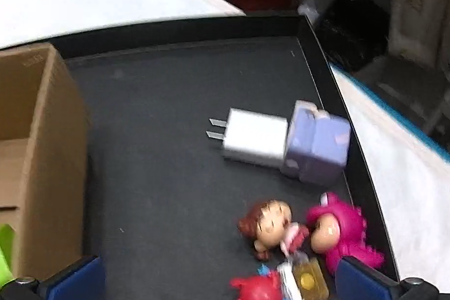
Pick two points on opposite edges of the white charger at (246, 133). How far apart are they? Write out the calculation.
Physical size: about 4.0 cm
Opposite edges: (242, 160), (251, 112)
Size in the image = sqrt((251 - 242)^2 + (160 - 112)^2) = 49 px
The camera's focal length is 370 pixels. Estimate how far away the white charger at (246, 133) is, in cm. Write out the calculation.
Distance = focal length * physical size / size in the image = 370 * 4.0 / 49 = 30.2 cm
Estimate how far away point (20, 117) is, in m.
0.27
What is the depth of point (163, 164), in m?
0.29
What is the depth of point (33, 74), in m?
0.23
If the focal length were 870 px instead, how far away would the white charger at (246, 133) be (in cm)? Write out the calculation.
Distance = focal length * physical size / size in the image = 870 * 4.0 / 49 = 71.0 cm
